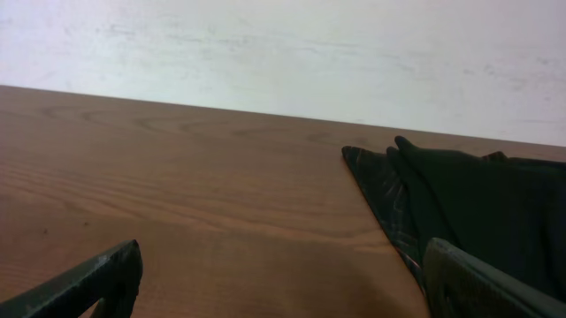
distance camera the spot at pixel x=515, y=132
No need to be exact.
About 22 in from the camera.

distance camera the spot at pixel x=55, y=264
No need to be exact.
About 11 in from the camera.

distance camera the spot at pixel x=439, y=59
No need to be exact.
About 21 in from the camera.

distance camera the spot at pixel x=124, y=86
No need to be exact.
About 25 in from the camera.

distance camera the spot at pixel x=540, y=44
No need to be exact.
About 19 in from the camera.

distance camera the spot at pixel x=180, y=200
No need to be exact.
About 14 in from the camera.

